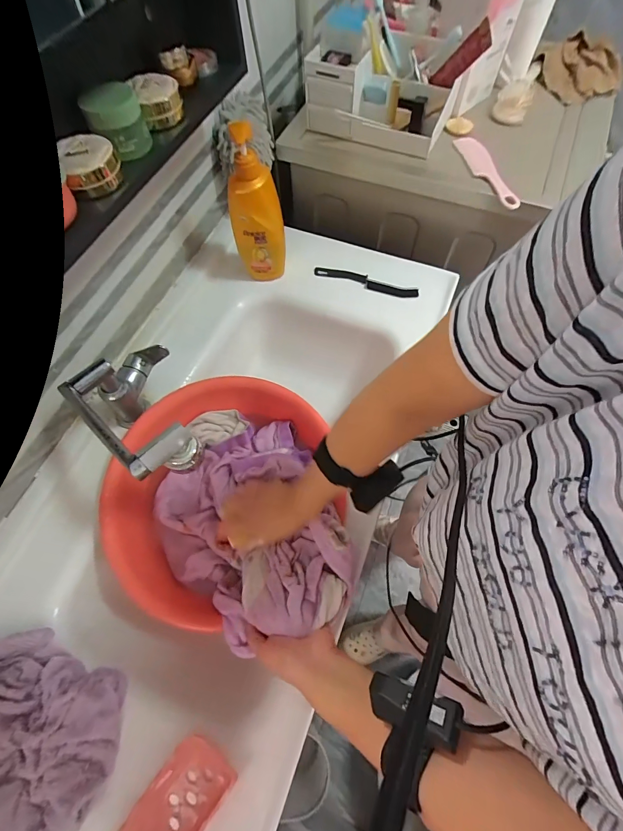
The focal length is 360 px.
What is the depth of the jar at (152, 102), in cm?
45.4
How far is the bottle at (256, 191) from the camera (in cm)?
60.6
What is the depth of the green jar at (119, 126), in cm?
41.8
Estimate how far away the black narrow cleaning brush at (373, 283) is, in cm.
71.6
